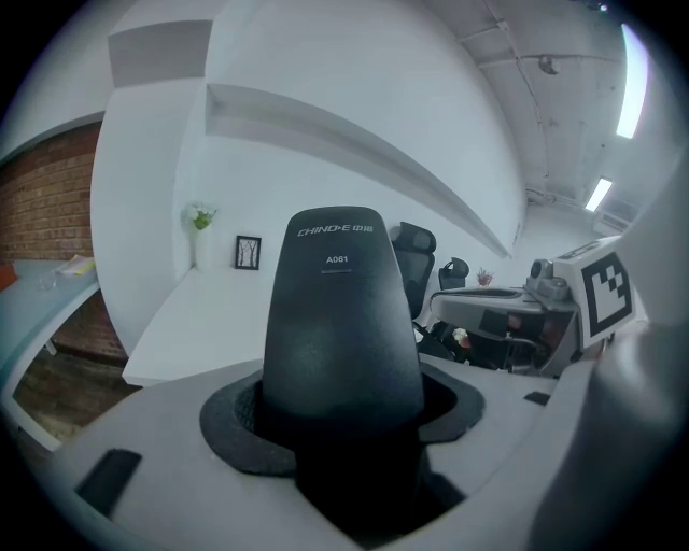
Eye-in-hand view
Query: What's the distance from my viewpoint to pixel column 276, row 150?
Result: About 0.562 metres.
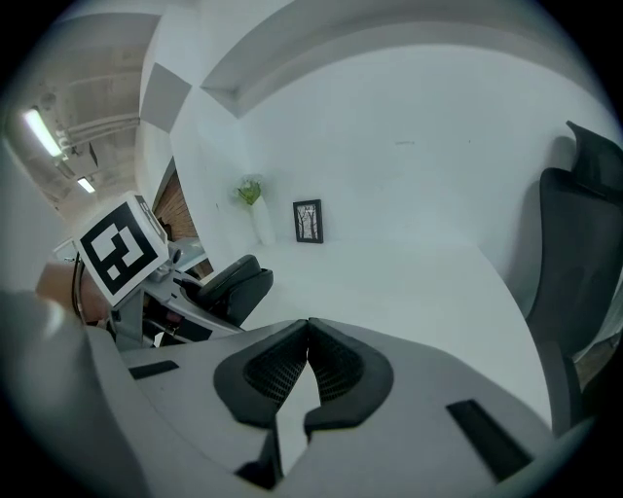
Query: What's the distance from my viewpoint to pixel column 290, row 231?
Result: About 0.592 metres.
